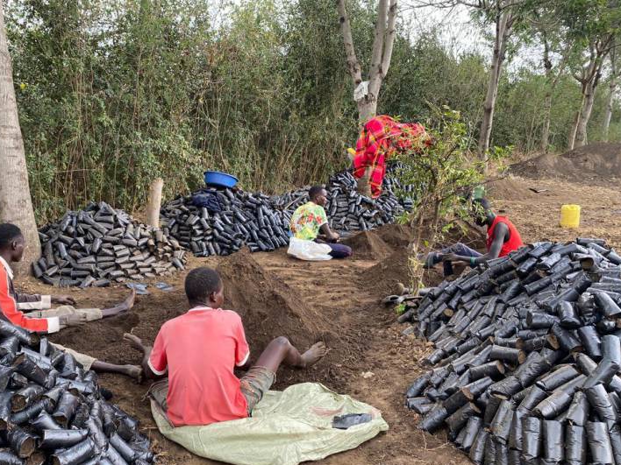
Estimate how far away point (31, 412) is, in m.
2.781
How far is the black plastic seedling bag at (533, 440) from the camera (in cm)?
310.0
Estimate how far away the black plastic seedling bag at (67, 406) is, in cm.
286.9
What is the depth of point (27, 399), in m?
2.783
